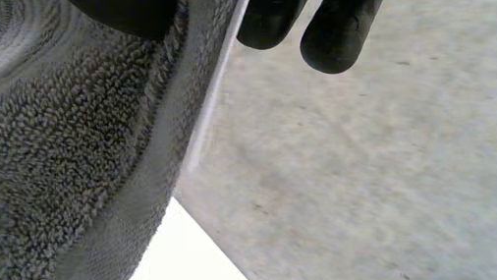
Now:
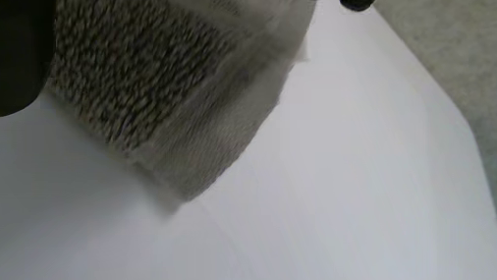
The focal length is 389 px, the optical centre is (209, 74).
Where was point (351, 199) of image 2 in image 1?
out of view
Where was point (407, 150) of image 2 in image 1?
out of view
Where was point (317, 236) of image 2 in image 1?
out of view
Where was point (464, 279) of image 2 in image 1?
out of view
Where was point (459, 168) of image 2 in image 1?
out of view
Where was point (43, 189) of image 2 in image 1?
out of view
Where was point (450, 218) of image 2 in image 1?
out of view
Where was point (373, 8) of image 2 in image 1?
[215, 249]
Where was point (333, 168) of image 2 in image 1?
out of view
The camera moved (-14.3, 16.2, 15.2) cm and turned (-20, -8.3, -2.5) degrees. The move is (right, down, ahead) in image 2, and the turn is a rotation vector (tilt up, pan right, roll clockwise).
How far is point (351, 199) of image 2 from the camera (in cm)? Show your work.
Same point in image 1: out of view, so can't triangulate
Depth by eye ≈ 21.7 cm
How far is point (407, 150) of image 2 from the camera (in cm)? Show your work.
Same point in image 1: out of view, so can't triangulate
Depth by eye ≈ 32.2 cm
